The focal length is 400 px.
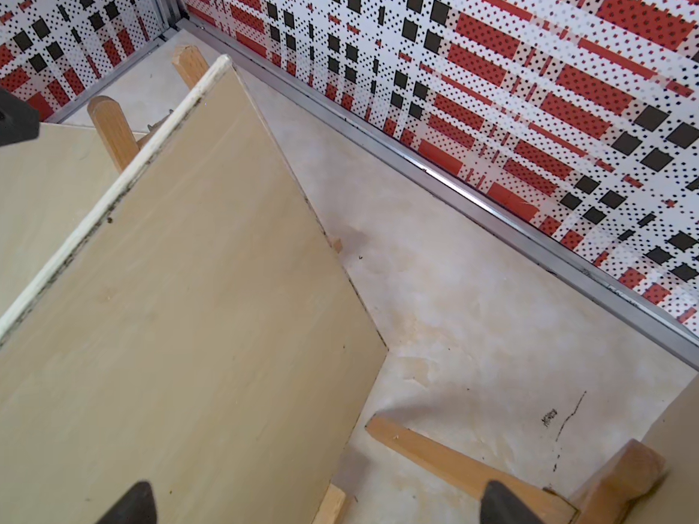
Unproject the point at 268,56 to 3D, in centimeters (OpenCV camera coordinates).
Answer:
(-13.8, -31.6, 67.0)

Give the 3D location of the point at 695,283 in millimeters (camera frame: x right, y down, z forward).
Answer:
(392, 25, 501)

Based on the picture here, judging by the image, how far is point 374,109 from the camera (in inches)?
24.47

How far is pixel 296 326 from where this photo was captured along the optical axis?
0.876ft

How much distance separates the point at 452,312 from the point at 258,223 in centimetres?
32.8

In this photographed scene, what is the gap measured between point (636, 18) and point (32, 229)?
671 millimetres

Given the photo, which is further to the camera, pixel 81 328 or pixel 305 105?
pixel 305 105

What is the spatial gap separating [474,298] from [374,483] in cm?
22.9

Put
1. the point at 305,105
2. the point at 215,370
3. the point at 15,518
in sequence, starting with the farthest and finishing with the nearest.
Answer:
the point at 305,105 > the point at 215,370 > the point at 15,518

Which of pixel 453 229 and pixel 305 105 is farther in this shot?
pixel 305 105

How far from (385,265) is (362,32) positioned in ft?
0.917

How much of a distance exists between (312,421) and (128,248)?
204 mm

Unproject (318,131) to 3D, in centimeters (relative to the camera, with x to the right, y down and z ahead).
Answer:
(-4.8, -17.6, 59.0)

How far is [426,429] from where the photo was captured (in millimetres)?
431

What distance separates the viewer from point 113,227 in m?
0.151

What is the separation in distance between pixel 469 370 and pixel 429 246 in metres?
0.149

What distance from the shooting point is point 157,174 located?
0.164m

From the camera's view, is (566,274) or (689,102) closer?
(689,102)

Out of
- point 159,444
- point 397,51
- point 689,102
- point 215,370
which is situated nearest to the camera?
point 159,444

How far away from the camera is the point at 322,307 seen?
290 millimetres

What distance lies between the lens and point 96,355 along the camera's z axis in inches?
6.03

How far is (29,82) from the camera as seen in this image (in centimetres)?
57.3

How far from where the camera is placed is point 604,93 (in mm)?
418
